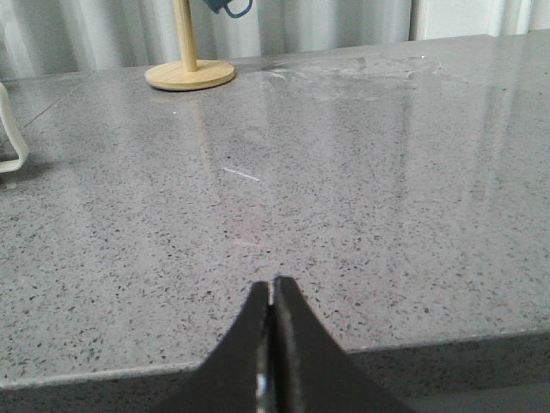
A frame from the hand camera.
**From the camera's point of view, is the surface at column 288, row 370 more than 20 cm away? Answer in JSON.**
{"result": false}

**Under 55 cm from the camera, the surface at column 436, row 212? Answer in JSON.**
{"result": true}

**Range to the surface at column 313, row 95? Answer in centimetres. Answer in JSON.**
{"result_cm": 51.7}

